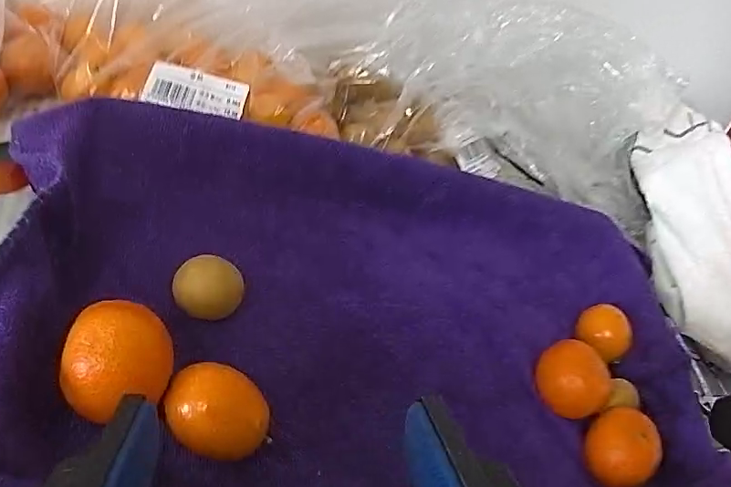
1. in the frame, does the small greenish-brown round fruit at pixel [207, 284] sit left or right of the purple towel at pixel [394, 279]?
Left
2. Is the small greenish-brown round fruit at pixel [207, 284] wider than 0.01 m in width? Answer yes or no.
Yes
